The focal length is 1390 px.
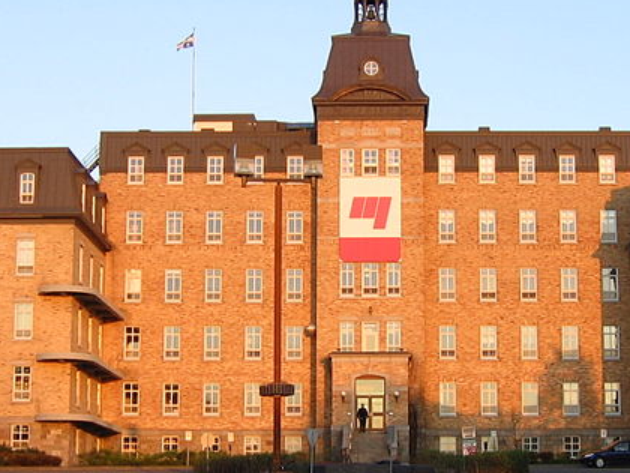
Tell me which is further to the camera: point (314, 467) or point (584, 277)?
point (584, 277)

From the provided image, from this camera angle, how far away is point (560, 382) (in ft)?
243

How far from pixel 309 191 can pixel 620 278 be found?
17568 mm

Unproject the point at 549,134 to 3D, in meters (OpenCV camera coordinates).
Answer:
(13.13, -5.70, 77.36)

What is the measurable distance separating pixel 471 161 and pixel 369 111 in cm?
720

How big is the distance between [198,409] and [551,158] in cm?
2364

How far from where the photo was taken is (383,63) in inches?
2899

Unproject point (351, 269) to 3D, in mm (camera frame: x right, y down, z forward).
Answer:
(1918, 1722, 72019)

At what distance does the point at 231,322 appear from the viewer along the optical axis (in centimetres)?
7500

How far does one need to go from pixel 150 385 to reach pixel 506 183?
2223cm

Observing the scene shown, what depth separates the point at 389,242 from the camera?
71.8m

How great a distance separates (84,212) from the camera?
233 ft

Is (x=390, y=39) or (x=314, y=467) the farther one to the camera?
(x=390, y=39)

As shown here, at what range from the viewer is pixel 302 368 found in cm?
7249

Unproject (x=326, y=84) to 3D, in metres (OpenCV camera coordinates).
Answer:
(0.61, -7.98, 73.50)

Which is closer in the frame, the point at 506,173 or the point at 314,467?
the point at 314,467

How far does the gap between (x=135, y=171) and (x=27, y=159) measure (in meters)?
7.24

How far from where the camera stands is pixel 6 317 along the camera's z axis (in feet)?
225

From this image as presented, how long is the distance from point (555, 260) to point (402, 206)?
959 cm

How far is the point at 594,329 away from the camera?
74.7 metres

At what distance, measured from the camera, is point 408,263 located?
235ft
